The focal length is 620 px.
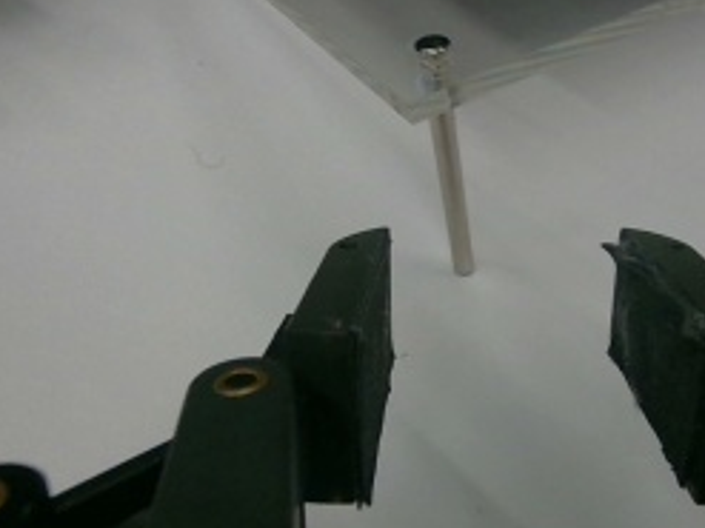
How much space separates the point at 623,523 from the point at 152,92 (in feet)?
0.698

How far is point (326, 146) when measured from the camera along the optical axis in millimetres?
217

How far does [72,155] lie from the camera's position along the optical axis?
0.226 m

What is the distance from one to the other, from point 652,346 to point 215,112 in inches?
7.47

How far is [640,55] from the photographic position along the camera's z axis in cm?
23.2

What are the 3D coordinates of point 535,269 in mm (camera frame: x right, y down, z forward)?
(53, 2, 176)

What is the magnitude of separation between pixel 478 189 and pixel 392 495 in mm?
99

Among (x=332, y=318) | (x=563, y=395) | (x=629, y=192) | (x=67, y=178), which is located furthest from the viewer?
(x=67, y=178)

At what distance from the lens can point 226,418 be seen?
0.066m

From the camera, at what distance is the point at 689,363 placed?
7.0cm

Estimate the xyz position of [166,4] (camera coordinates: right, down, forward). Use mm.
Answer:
(-80, -114, 283)

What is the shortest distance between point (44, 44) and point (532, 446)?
248mm

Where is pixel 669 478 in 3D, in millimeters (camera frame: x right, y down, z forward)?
(74, 50, 136)

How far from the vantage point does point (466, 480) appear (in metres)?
0.143

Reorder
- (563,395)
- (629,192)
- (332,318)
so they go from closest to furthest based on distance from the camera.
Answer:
(332,318) → (563,395) → (629,192)

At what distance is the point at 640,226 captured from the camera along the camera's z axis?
18.1 cm

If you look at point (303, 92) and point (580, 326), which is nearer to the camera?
point (580, 326)

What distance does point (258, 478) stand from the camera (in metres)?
0.058

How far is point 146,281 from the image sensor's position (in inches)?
7.45

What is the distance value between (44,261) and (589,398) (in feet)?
0.525

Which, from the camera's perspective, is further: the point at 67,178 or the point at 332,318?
the point at 67,178

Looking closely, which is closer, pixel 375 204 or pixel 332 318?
pixel 332 318
